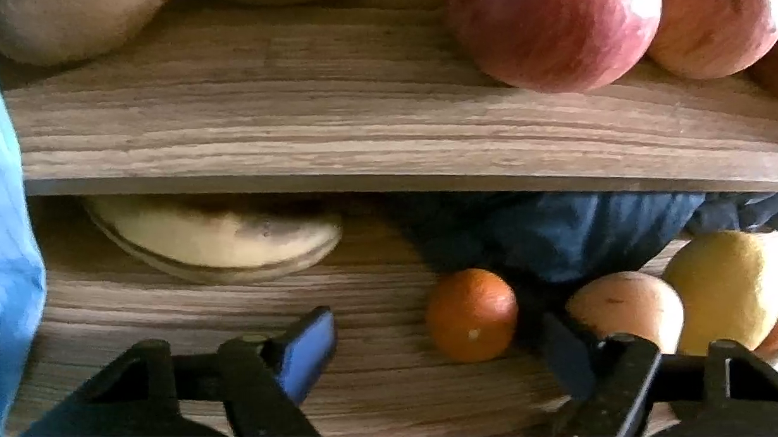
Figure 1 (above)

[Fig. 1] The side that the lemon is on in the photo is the right.
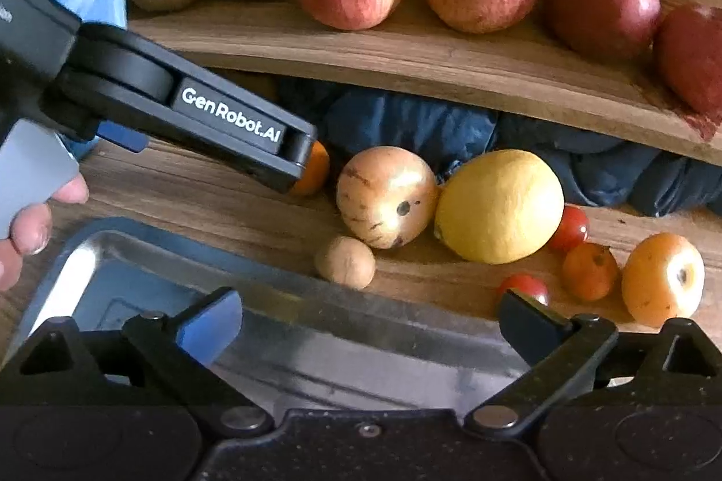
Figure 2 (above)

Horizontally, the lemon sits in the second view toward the right.
